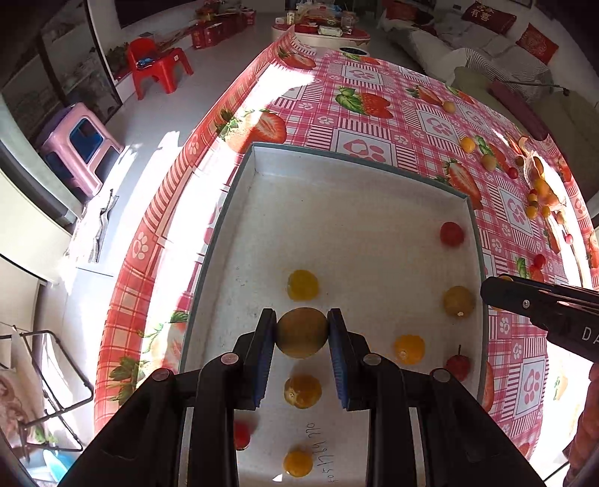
- Locate the white tray and estimate the distance from the camera (m). It may not be in the frame, in which case answer skip.
- (360, 163), 0.181 metres
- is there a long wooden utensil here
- No
- Is the spot at (216, 79) or is the brownish-green round fruit near (302, 332) the farther one from the camera? It may not be in the frame, in which case answer skip.
- The spot at (216, 79)
